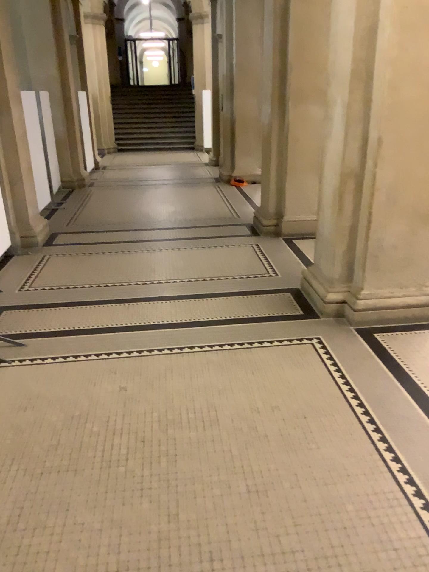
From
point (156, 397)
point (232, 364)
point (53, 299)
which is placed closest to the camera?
point (156, 397)

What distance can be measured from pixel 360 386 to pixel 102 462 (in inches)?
67.5

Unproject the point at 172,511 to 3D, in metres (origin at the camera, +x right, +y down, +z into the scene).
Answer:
(-0.20, 1.10, 2.25)

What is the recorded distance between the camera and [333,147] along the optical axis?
3.98 metres

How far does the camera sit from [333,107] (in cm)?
388

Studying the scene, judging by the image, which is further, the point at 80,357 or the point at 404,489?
the point at 80,357

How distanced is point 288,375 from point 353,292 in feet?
3.66

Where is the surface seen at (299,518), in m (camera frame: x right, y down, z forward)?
(0.40, 1.11, 2.20)

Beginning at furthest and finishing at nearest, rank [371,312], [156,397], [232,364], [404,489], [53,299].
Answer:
[53,299]
[371,312]
[232,364]
[156,397]
[404,489]

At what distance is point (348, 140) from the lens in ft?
12.5

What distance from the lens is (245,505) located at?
7.47ft

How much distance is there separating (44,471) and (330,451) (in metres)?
1.55

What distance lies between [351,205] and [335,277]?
0.64m

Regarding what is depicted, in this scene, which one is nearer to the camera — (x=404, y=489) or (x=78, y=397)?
(x=404, y=489)

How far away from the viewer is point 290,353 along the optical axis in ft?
11.9

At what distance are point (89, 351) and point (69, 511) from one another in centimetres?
156

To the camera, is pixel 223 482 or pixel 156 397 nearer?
pixel 223 482

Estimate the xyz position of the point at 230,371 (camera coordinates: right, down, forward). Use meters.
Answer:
(0.12, 0.66, 3.40)

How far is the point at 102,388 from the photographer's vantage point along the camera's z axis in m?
3.21

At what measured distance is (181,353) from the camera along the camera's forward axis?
3666 mm

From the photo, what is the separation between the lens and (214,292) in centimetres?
467

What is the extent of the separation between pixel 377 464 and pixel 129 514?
4.28ft

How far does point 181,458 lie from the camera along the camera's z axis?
2.59 meters
